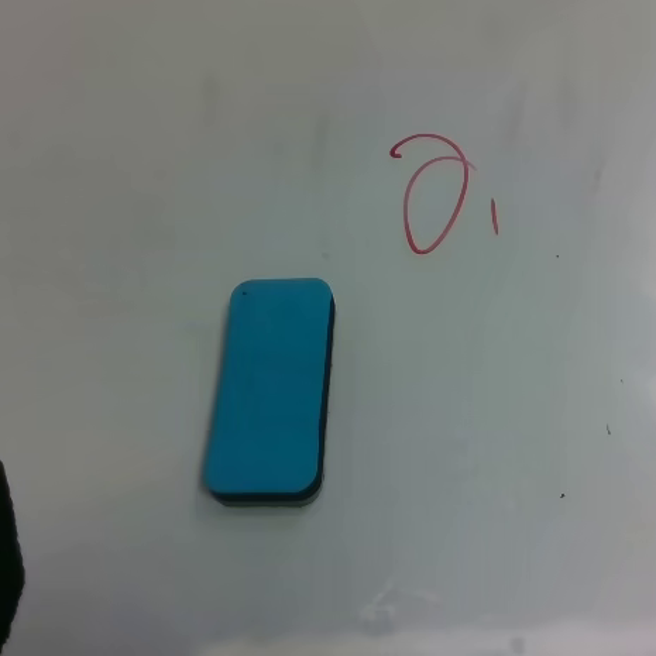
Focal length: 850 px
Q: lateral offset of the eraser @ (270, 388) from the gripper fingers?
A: Should be 4.2 centimetres to the left.
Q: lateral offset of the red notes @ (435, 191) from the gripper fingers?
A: Should be 4.2 centimetres to the right.
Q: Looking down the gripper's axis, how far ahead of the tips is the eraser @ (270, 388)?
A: Something like 25.3 centimetres.
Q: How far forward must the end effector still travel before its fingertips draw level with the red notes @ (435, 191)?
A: Close to 35.5 centimetres.
